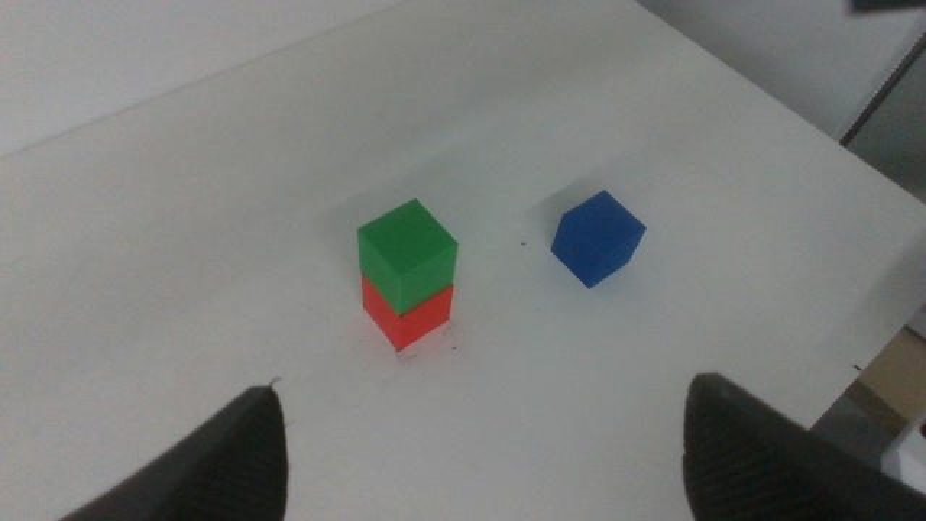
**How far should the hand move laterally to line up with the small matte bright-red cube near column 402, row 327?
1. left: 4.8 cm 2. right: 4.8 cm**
1

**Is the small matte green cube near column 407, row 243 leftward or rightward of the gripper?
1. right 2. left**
2

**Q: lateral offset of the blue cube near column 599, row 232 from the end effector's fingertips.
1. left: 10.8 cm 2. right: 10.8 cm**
2

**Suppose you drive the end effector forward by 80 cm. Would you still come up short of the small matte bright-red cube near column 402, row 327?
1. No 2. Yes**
1

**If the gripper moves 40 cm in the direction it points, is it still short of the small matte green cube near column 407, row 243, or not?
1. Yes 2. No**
2

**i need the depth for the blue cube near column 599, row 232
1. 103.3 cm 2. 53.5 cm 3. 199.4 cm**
2

